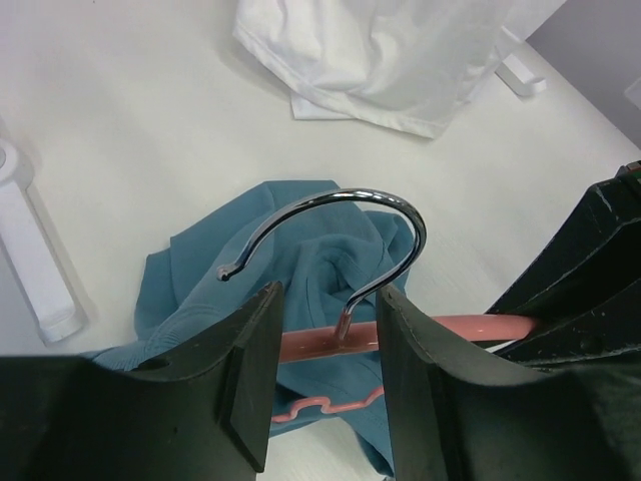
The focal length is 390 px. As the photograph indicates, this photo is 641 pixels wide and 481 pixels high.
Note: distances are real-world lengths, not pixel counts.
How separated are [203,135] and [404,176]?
0.780 feet

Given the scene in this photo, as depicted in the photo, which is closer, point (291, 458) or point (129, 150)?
point (291, 458)

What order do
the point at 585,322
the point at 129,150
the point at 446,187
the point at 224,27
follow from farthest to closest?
the point at 224,27 → the point at 446,187 → the point at 129,150 → the point at 585,322

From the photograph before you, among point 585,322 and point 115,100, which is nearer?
point 585,322

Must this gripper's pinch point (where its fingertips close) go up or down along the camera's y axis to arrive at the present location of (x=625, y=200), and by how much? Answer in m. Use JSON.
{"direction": "up", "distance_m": 0.034}

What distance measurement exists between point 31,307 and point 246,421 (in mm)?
347

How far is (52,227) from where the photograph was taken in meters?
0.373

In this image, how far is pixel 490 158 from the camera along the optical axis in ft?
1.666

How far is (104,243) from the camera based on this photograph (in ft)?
1.239

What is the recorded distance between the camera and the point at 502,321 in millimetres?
176

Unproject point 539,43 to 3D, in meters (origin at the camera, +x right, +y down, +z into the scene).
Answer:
(0.340, -0.315, 0.616)

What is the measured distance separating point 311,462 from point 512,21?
0.468m

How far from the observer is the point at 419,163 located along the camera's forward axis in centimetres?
48.2

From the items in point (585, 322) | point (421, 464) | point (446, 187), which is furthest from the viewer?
point (446, 187)

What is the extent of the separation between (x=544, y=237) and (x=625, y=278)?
1.110 feet

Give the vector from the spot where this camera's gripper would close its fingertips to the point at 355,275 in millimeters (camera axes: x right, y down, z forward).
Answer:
(27, 13, 221)

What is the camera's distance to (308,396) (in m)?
0.291

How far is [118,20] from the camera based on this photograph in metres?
0.479

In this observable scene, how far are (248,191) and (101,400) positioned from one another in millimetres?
383

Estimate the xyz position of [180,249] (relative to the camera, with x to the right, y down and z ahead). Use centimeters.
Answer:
(-13.8, 0.7, 37.1)

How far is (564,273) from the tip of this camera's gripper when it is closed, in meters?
0.104

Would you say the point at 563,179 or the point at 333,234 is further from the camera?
the point at 563,179

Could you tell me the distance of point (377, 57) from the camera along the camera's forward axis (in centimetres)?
45.0

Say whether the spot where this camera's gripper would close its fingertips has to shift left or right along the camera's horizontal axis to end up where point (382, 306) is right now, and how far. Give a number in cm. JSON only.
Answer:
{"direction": "right", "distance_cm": 1.8}

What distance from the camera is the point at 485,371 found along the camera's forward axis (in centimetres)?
6.7

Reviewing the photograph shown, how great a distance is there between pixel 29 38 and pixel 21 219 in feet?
0.796

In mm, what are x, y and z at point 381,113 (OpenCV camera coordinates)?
(68, -157, 481)
